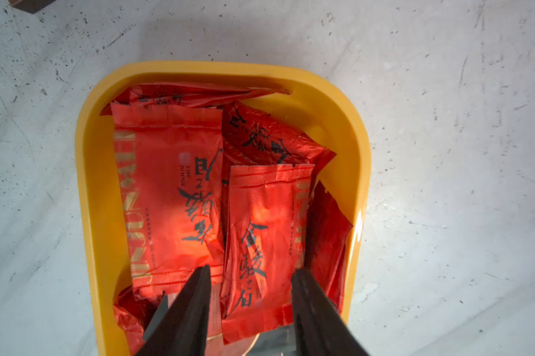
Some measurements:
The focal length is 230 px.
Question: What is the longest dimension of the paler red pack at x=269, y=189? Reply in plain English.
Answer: It's about 0.102 meters long.

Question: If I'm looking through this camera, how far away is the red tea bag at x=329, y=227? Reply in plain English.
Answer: The depth is 0.138 meters.

